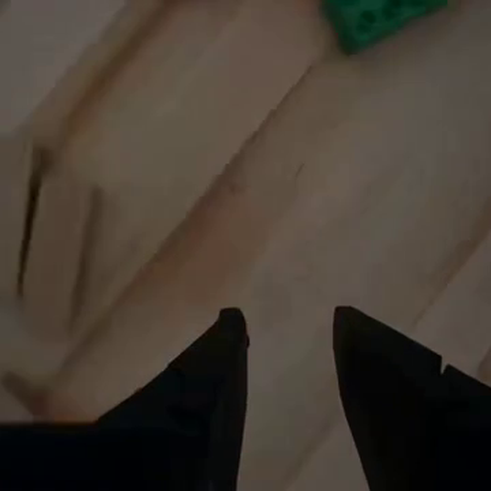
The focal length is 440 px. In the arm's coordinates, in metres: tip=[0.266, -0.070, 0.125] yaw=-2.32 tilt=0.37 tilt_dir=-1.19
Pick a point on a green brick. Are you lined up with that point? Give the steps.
Green brick: pixel (364, 19)
Spot straight below the gripper: (233, 281)
Error right in the picture ≈ 0.065 m
Error up in the picture ≈ 0.136 m
Picture right, in the arm's axes = (cos(yaw), sin(yaw)) = (cos(-2.32), sin(-2.32)) = (-0.681, -0.732)
Picture up, in the arm's axes = (-sin(yaw), cos(yaw)) = (0.732, -0.681)
Move = error right × picture right + error up × picture up = 0.065 × (-0.681, -0.732) + 0.136 × (0.732, -0.681) = (0.055, -0.140) m
Target = tip + move = (0.266, -0.070) + (0.055, -0.140) = (0.321, -0.210) m
Distance to move = √(0.055² + (-0.140)²) = 0.150 m
Lined up (within 0.02 m)? 0.150 ≥ 0.02, so no
